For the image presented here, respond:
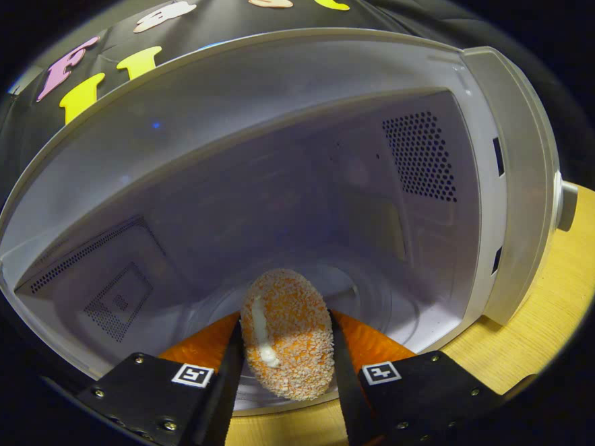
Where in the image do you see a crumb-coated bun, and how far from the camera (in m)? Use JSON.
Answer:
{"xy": [288, 344], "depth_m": 0.096}

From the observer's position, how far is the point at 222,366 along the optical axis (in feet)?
0.23

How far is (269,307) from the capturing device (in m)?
0.11

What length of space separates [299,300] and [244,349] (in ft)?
0.15

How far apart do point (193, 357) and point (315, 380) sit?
6.3 centimetres

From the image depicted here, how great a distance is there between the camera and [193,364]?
0.220 feet

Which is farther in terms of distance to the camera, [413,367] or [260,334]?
[260,334]

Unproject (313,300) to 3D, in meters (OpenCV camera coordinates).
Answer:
(0.009, 0.049, 0.114)

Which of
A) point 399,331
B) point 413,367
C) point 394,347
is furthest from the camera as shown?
point 399,331

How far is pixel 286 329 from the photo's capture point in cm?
10.1

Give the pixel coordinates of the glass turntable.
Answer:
[372, 304]

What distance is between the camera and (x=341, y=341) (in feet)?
0.31

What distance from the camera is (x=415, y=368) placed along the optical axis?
0.186ft

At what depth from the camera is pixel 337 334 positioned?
103 millimetres

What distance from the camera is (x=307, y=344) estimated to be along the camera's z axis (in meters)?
0.10

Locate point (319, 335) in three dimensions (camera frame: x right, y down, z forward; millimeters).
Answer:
(12, 67, 100)

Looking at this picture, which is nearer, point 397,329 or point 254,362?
point 254,362

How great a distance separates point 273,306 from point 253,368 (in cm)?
4.4

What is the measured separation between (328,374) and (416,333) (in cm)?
9.3
